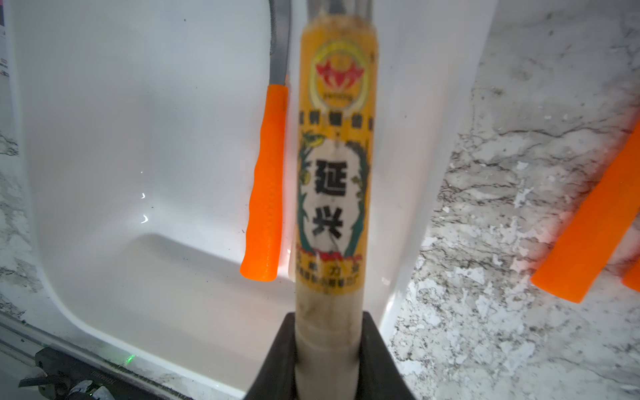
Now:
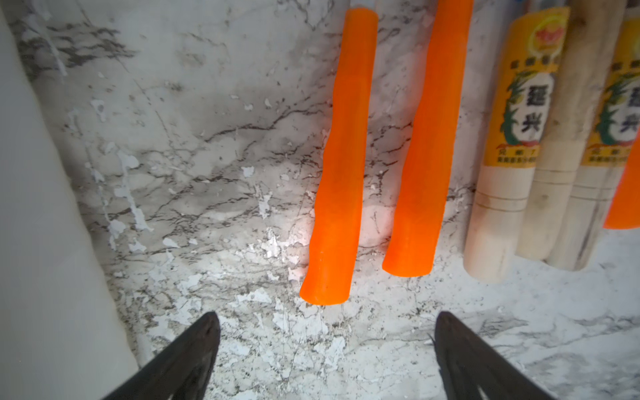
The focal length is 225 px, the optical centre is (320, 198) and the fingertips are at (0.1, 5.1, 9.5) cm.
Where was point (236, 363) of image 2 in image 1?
[421, 330]
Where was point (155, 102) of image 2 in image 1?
[477, 98]
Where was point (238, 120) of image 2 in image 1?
[534, 124]
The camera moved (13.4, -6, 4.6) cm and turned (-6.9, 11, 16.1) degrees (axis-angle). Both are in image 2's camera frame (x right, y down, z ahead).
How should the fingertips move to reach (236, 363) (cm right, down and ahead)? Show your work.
Match in image 1: (421, 330)
Lens distortion: small
Corrected for the turn = (421, 330) rotated by (6.9, -11, -16.1) degrees = (394, 265)
Disparity in x = 394 - 236 = 158 px
Pixels from centre = 394 - 320 = 74 px
Depth = (focal length * move right - pixels from centre * move ahead) / disparity = (225 * 13.4 - 74 * 4.6) / 158 = (3015 - 340.4) / 158 = 2674.6 / 158 = 16.9 cm
Right of the camera ≈ -6.5 cm
Down from the camera ≈ 11.6 cm
From the fingertips = (right, down, depth) - fingertips = (-6.5, 11.6, 16.9) - (0.1, 5.1, 9.5) = (-6.6, 6.5, 7.4) cm
Between the fingers? no
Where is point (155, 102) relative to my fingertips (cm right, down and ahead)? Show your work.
Match in image 1: (477, 98)
Lens distortion: small
Corrected for the turn = (477, 98) rotated by (6.9, -11, -16.1) degrees = (393, 42)
Disparity in x = 393 - 155 = 238 px
Pixels from centre = 393 - 320 = 73 px
Depth = (focal length * move right - pixels from centre * move ahead) / disparity = (225 * 13.4 - 73 * 4.6) / 238 = (3015 - 335.8) / 238 = 2679.2 / 238 = 11.3 cm
Right of the camera ≈ -8.4 cm
Down from the camera ≈ -4.5 cm
From the fingertips = (right, down, depth) - fingertips = (-8.4, -4.5, 11.3) - (0.1, 5.1, 9.5) = (-8.5, -9.6, 1.8) cm
Between the fingers? no
